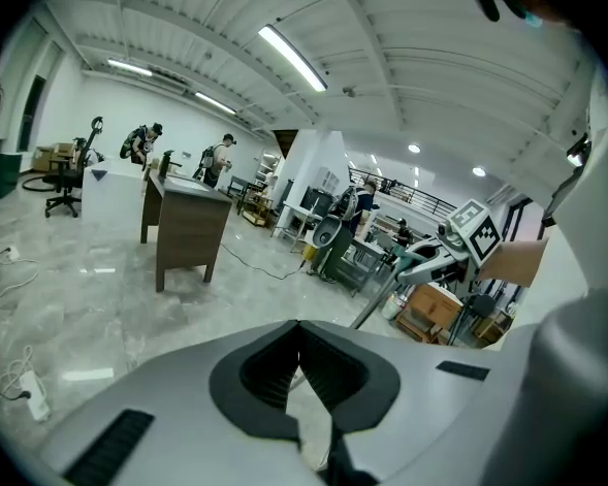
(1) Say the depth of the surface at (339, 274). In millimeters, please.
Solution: 2618 millimeters.
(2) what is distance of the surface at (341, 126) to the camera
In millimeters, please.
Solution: 2821 millimeters.
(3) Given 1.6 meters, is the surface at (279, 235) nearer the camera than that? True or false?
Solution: False.
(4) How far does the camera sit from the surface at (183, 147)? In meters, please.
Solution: 3.545 meters.
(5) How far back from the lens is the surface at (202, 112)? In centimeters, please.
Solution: 337.8 centimeters.
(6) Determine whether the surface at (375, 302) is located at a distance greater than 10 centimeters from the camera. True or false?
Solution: True.
